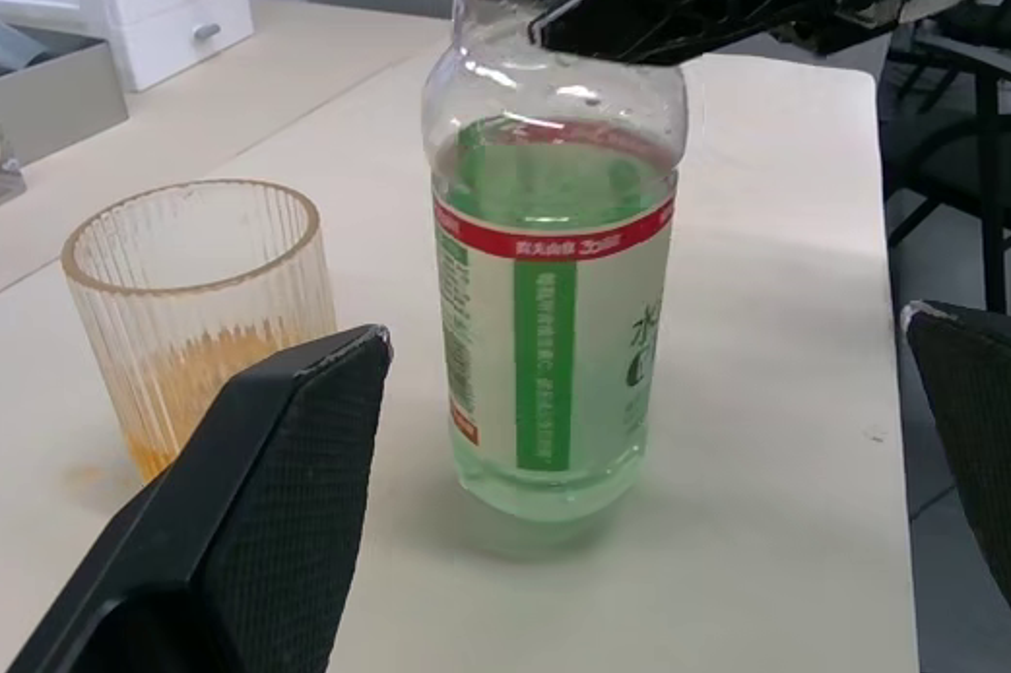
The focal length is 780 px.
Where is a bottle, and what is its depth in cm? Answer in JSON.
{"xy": [521, 332], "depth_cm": 19.6}
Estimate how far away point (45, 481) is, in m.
0.257
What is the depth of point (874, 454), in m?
0.281
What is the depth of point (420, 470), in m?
0.264
